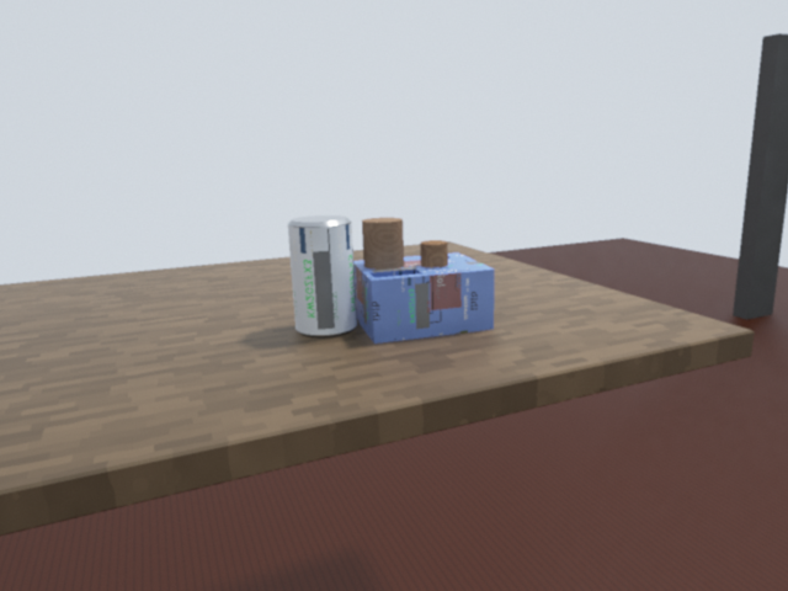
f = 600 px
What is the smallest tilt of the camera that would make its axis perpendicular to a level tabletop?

76°

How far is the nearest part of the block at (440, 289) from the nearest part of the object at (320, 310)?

0.5cm

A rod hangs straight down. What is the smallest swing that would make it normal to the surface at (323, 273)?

90°

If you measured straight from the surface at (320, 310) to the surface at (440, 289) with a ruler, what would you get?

12.5cm

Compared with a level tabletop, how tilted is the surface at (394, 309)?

90°

